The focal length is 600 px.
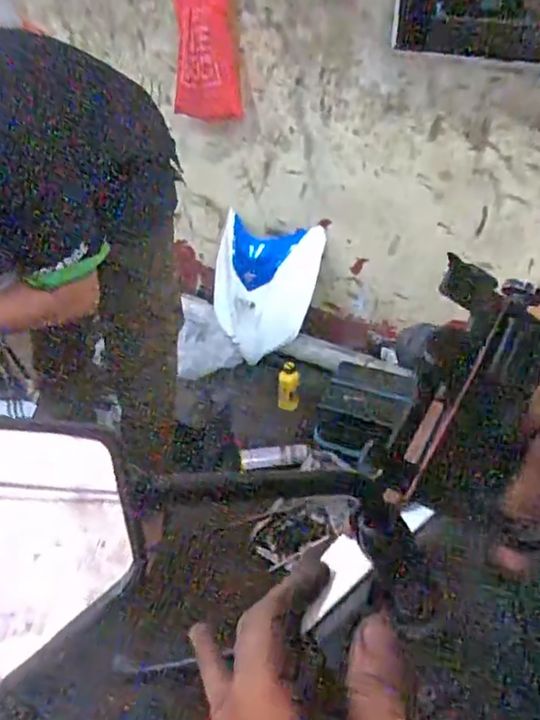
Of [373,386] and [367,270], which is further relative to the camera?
[367,270]

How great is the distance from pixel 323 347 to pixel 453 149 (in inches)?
28.39

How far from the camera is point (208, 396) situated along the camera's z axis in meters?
1.575

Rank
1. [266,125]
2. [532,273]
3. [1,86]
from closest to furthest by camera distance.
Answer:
[1,86] → [532,273] → [266,125]

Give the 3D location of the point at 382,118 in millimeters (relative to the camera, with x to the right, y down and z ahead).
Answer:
(283, -610, 1493)

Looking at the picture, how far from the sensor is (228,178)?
5.975 ft

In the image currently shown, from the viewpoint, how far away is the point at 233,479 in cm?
148.3

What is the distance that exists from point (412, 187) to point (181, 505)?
38.40 inches

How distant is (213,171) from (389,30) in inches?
24.92

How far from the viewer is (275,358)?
1926mm

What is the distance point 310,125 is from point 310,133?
2.3cm

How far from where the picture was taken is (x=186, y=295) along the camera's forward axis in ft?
6.858

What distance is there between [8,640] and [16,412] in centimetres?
50.8

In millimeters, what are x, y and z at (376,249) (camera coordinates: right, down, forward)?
(303, -314, 1704)

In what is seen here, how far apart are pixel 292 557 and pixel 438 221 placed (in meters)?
0.909

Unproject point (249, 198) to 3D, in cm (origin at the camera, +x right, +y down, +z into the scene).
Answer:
(-6.5, -49.7, 182.4)

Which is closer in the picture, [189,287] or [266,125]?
[266,125]

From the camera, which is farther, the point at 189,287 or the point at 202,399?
the point at 189,287

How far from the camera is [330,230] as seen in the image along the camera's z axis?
1763 mm

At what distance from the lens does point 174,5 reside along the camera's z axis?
1481 mm

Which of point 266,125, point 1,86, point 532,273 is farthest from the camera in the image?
point 266,125

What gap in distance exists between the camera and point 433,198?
1514 mm

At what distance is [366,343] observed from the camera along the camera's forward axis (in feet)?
6.008
